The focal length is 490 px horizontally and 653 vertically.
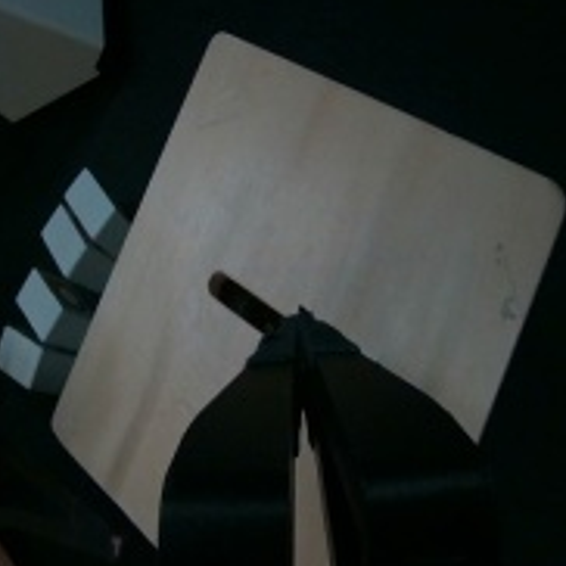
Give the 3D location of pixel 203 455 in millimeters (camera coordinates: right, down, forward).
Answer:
(-13, 21, 78)

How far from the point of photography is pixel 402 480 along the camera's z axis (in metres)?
0.07

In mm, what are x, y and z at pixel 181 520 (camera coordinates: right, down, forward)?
(-15, 26, 71)

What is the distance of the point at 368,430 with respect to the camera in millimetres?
84

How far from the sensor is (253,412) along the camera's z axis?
0.09 m

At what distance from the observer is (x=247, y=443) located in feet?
0.27

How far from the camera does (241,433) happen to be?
8.4 cm

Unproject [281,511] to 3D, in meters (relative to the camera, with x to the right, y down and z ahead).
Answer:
(0.000, 0.025, 0.071)

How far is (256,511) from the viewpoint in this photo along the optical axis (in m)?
0.07

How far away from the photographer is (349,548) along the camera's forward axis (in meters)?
0.10

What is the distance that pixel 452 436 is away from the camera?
80 mm

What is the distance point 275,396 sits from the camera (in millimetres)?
96
